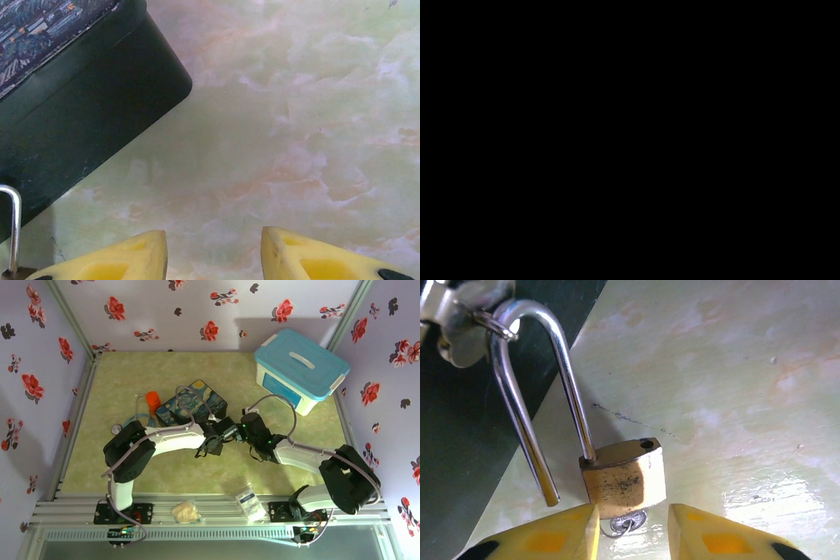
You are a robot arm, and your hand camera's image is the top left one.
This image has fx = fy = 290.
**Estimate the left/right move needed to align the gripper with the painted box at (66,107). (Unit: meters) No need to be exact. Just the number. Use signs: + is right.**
-0.07

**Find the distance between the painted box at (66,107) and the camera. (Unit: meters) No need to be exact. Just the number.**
0.14

